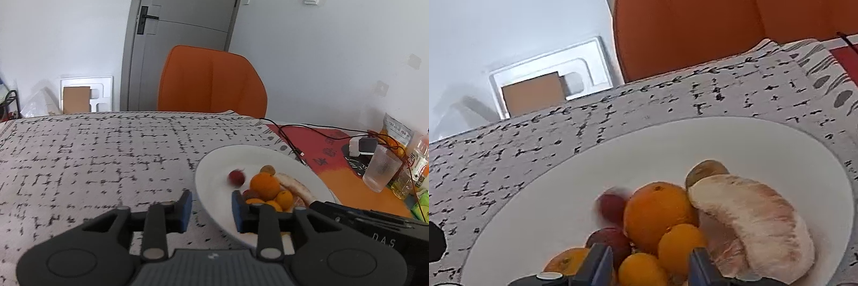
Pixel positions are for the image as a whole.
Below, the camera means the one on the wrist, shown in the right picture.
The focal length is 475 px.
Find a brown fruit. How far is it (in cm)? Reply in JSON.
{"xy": [705, 172], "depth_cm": 26.9}
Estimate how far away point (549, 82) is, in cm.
175.1
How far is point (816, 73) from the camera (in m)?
0.397
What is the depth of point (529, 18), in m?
1.704
